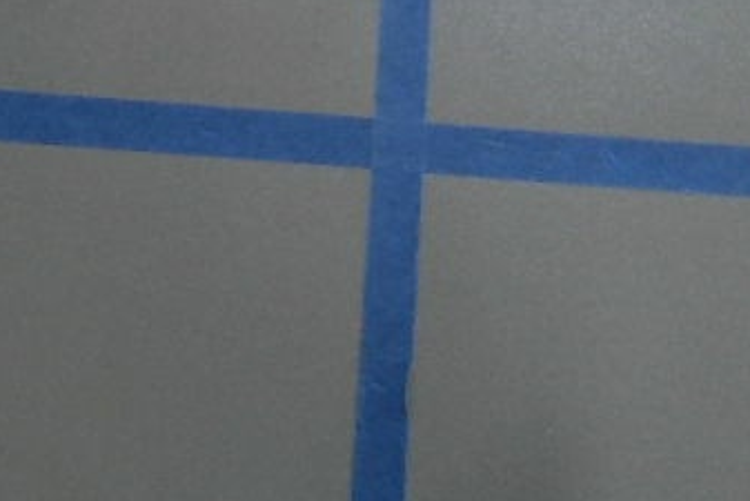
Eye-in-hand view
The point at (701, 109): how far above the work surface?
0.0 inches.
